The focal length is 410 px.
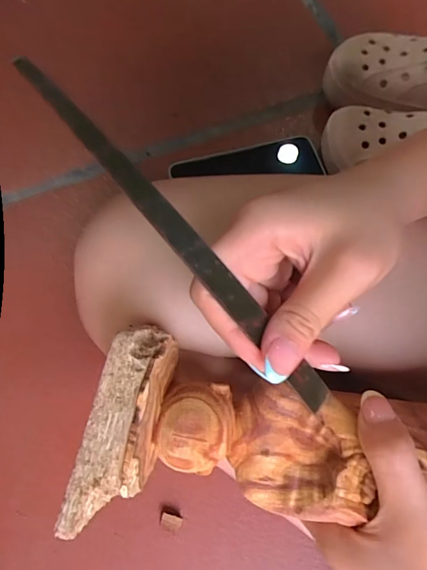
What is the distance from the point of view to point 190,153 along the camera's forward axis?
455 millimetres

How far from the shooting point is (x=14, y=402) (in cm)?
36.0

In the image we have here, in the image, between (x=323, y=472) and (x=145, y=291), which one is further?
(x=145, y=291)

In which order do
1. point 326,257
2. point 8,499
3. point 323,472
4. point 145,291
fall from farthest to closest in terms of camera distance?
point 8,499 → point 145,291 → point 323,472 → point 326,257

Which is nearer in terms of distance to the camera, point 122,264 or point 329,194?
point 329,194

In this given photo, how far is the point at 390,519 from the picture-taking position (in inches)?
6.68

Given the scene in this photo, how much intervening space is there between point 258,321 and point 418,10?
608 mm

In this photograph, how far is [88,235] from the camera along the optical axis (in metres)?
0.266

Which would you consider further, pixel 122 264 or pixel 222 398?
pixel 122 264

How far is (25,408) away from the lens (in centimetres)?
35.9

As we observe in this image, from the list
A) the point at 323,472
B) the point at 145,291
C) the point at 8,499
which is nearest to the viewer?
the point at 323,472

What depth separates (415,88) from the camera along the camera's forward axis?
419mm

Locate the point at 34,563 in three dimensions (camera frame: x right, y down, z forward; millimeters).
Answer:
(-138, 215, 317)

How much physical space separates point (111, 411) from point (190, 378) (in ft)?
0.255

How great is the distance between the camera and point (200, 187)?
0.910 feet

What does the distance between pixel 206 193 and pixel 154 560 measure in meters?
0.279

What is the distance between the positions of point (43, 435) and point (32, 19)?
488 millimetres

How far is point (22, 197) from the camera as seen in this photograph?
16.88 inches

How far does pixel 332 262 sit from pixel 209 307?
0.056m

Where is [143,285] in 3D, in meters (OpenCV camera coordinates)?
(-0.041, 0.000, 0.242)

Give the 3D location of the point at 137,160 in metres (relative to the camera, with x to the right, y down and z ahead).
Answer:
(-0.083, -0.135, 0.447)

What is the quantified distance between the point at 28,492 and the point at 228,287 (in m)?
0.279

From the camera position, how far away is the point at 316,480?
0.195 m
